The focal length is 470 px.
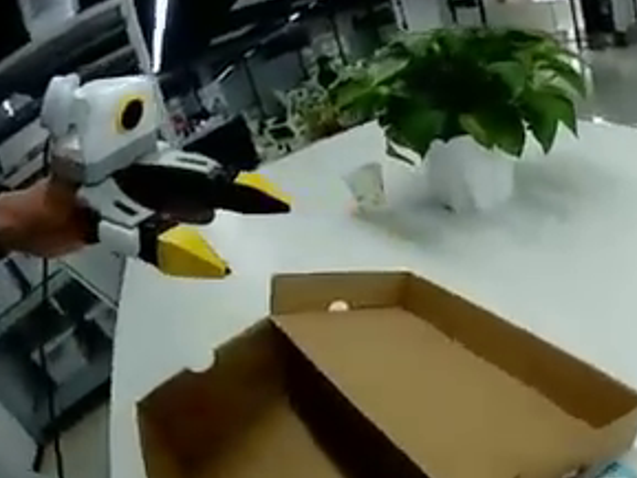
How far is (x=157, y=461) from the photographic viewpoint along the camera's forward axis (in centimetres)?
32.9

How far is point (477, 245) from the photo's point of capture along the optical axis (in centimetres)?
60.1

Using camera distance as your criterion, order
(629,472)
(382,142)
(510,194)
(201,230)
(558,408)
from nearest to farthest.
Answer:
1. (629,472)
2. (558,408)
3. (510,194)
4. (201,230)
5. (382,142)

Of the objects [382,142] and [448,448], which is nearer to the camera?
[448,448]

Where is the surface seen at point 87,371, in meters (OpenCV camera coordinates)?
(-1.320, 0.626, 2.295)

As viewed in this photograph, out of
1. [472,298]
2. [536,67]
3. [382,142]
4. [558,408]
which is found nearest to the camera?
[558,408]

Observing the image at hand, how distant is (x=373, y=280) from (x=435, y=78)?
0.327m

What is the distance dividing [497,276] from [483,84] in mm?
282

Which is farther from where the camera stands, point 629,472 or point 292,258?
point 292,258

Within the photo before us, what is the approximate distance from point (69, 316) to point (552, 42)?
2.565 m

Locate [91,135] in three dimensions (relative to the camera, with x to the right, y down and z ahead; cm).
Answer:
(-16.0, -7.9, 29.3)

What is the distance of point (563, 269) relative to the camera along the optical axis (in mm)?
479

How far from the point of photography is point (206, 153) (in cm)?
267.2

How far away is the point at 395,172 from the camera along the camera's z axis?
1.049m

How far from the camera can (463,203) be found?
2.363 ft

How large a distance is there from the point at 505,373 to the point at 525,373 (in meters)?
0.020

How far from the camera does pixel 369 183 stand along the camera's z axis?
0.827 metres

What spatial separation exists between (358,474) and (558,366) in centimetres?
17.8

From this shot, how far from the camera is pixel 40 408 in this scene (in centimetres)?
226.9

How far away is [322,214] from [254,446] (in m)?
0.593

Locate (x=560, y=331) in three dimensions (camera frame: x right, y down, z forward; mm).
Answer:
(227, 82, 389)

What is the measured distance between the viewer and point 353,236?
2.536 ft

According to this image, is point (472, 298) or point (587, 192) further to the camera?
point (587, 192)
